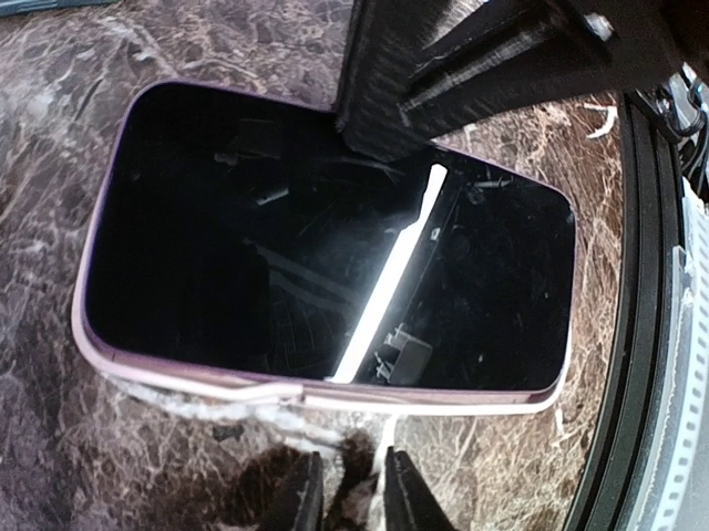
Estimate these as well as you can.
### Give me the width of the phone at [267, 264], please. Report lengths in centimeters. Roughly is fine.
7 cm

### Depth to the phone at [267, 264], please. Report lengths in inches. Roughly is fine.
4 in

